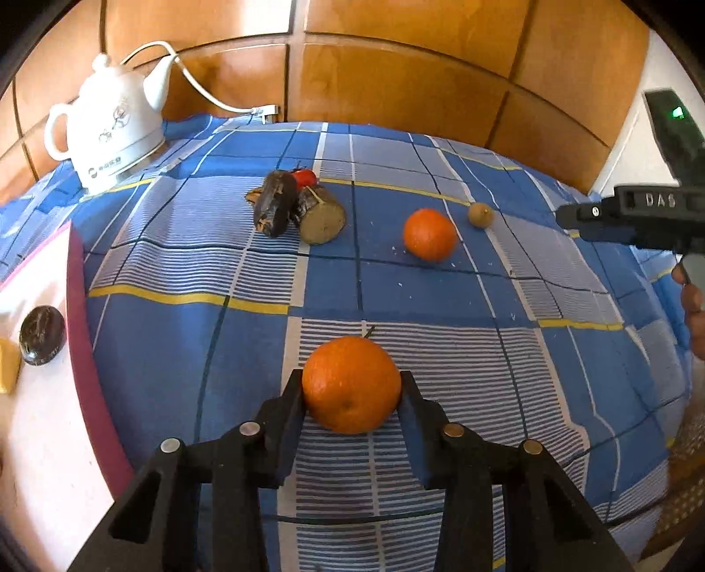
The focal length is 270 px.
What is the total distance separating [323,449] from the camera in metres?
0.11

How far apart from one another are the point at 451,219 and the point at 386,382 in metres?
0.20

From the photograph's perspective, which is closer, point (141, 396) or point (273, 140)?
point (141, 396)

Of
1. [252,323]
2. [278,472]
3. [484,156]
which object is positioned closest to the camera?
[278,472]

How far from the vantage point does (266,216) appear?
0.16m

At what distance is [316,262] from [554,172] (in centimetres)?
63.8

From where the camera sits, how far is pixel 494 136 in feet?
1.31

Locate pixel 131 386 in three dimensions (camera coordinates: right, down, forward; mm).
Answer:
(-115, 42, 103)

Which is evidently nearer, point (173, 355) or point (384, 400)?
point (384, 400)

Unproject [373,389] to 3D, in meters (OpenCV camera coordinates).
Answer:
(0.008, 0.029, 0.093)

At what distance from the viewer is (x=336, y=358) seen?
0.10 meters

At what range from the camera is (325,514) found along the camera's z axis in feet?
0.29

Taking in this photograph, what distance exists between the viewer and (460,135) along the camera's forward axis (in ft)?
1.34

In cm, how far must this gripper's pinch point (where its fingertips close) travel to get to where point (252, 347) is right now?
5.2

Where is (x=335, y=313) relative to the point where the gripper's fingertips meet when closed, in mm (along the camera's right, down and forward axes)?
(-8, -31, 22)

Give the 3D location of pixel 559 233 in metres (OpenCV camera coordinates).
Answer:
(0.281, -0.098, 0.274)

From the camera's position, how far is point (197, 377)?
0.376 ft

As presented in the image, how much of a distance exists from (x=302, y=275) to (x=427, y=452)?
127mm

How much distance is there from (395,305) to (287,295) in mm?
65

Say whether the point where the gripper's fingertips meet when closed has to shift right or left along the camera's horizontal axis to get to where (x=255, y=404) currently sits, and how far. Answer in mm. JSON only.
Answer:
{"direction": "left", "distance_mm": 44}

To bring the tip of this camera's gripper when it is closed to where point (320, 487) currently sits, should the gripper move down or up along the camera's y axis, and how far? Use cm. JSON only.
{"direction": "down", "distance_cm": 4.1}

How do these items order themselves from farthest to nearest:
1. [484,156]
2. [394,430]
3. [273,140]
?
[484,156]
[273,140]
[394,430]

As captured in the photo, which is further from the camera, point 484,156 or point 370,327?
point 484,156

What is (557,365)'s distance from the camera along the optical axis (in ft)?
0.49

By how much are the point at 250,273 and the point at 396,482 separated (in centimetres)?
14.2

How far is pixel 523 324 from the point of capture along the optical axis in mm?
169

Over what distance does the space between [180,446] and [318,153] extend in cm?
31.2
